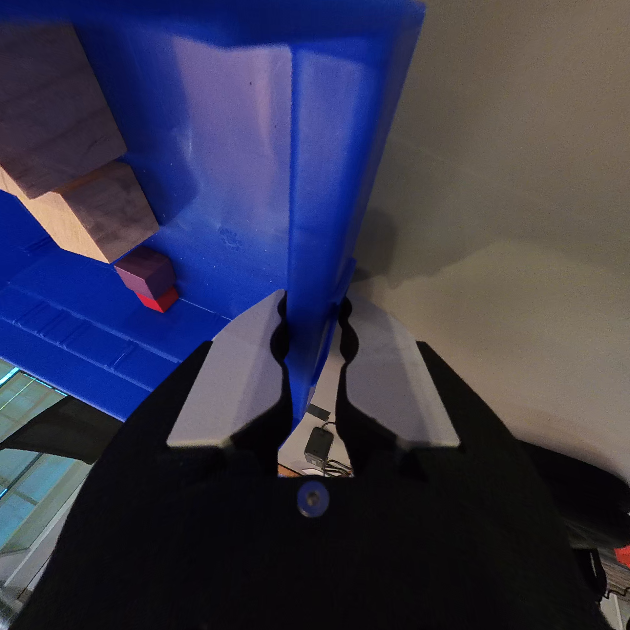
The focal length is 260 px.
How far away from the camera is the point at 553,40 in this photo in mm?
62

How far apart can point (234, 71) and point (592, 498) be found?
31.4 centimetres

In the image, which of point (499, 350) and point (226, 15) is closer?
point (226, 15)

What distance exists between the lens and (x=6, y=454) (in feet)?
12.99

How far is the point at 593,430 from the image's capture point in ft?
0.52

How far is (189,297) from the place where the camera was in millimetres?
229

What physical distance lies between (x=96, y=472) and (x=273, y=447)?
0.129 feet

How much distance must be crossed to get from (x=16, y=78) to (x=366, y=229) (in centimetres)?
13.9

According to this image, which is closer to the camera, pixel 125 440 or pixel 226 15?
pixel 226 15

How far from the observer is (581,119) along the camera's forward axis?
0.227 feet

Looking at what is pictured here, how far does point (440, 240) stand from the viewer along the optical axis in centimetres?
10.8

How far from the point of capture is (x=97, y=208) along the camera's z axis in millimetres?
134

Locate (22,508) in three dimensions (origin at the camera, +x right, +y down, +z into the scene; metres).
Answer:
(-4.032, 2.668, 3.639)

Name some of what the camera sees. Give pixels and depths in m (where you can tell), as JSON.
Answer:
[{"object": "smaller red cube", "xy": [158, 302], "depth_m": 0.215}, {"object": "large pale wooden cube", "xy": [44, 112], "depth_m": 0.104}, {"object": "cable", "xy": [318, 446]}, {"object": "plain beige wall", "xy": [511, 170], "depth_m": 0.083}, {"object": "smaller wooden cube", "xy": [98, 215], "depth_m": 0.135}, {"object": "small purple cube", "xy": [146, 272], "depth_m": 0.184}]

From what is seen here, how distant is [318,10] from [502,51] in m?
0.06

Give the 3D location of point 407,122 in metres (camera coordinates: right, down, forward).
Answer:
(0.029, -0.061, 0.084)

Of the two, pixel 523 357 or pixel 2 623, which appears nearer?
pixel 523 357

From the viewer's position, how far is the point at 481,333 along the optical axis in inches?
5.40
